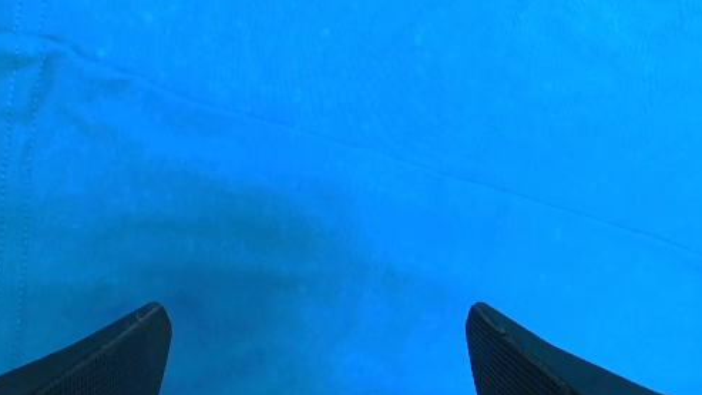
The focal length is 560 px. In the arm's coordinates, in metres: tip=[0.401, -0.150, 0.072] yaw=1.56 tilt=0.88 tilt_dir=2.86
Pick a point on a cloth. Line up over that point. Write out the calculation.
Cloth: at (316, 126)
Going straight down, the gripper lands at: (274, 293)
Gap right in the picture ≈ 0.015 m
Gap up in the picture ≈ 0.060 m
Picture right, in the arm's axes = (cos(yaw), sin(yaw)) = (cos(1.56), sin(1.56)) = (0.011, 1.000)
Picture up, in the arm's axes = (-sin(yaw), cos(yaw)) = (-1.000, 0.011)
Move = gap right · picture right + gap up · picture up = 0.015 · (0.011, 1.000) + 0.060 · (-1.000, 0.011) = (-0.060, 0.016) m
Goal = tip + move = (0.401, -0.150) + (-0.060, 0.016) = (0.341, -0.134) m
Distance to move = √((-0.060)² + 0.016²) = 0.062 m
Lined up to begin with (within 0.02 m)? 0.062 ≥ 0.02, so no
